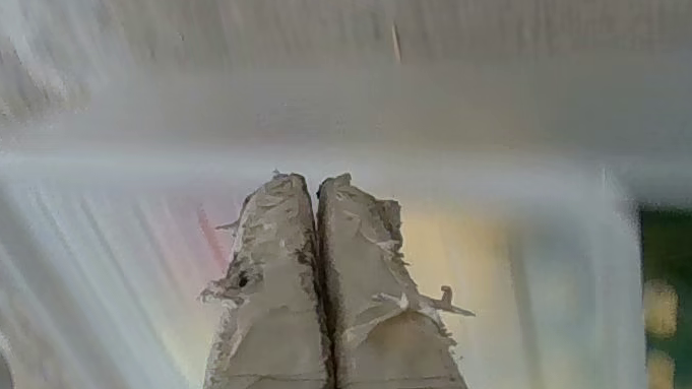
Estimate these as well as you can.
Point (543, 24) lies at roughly 19 cm from the camera.
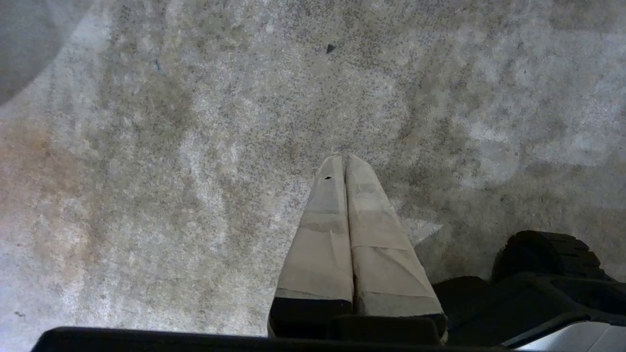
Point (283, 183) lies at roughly 50 cm from the camera.
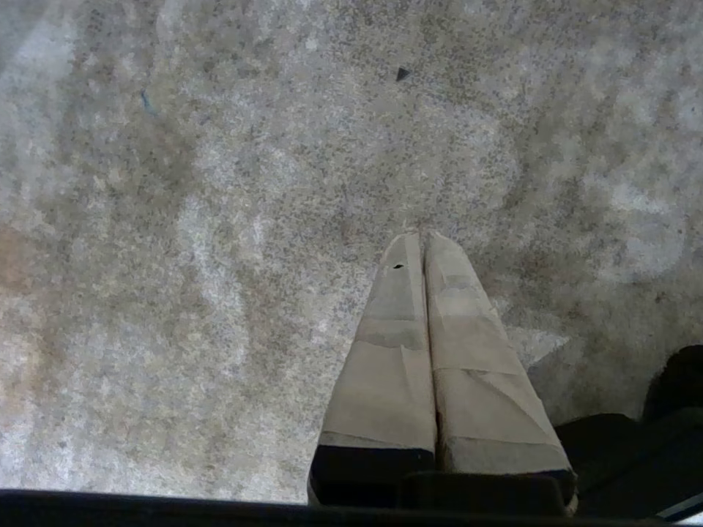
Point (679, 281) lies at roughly 48 cm from the camera.
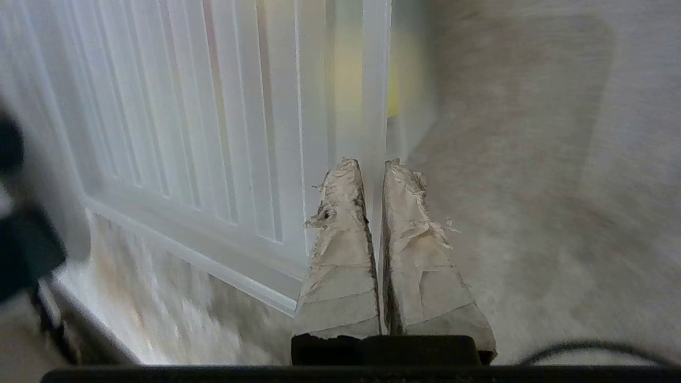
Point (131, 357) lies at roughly 120 cm from the camera.
